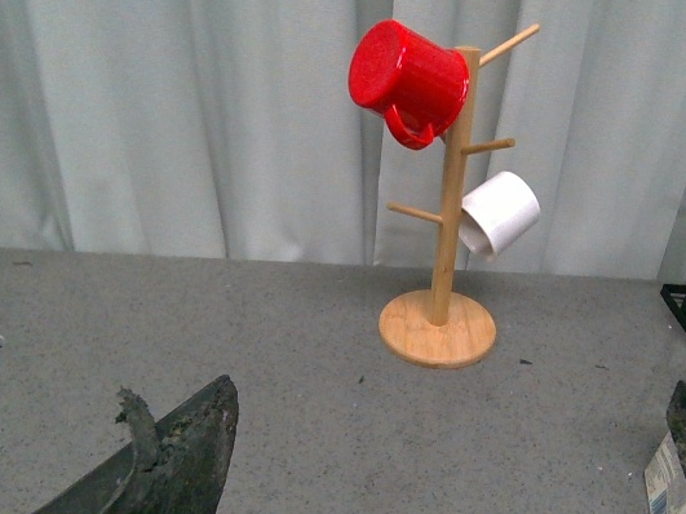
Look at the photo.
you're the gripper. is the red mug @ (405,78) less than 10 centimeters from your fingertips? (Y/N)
N.
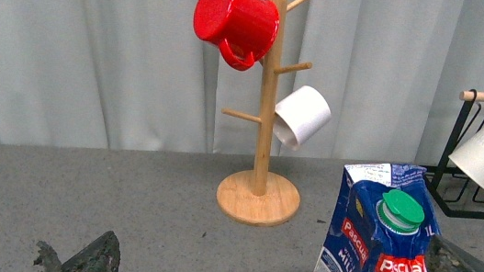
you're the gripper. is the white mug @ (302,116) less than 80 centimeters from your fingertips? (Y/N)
Y.
